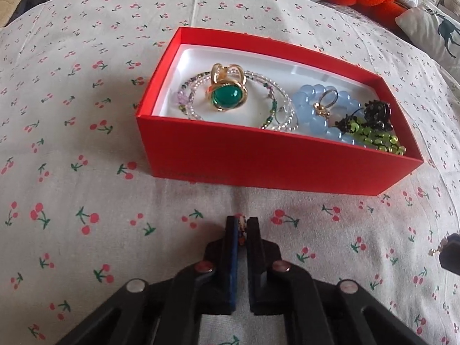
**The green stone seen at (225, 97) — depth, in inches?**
~4.4 in

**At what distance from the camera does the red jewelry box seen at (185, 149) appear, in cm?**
~10.5 cm

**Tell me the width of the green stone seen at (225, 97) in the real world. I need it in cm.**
~1.7 cm

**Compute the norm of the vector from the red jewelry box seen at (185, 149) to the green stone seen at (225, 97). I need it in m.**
~0.034 m

